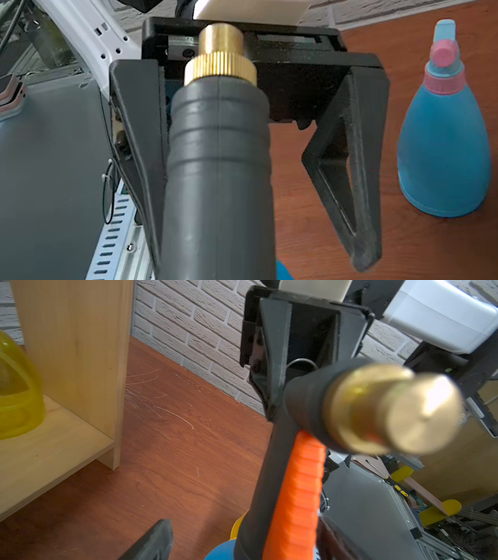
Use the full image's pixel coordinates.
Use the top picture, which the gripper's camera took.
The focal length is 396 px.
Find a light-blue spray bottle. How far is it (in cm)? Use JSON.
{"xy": [443, 156], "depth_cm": 36.1}
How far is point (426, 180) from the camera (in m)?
0.39
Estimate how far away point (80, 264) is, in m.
0.51
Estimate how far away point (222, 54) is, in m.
0.11
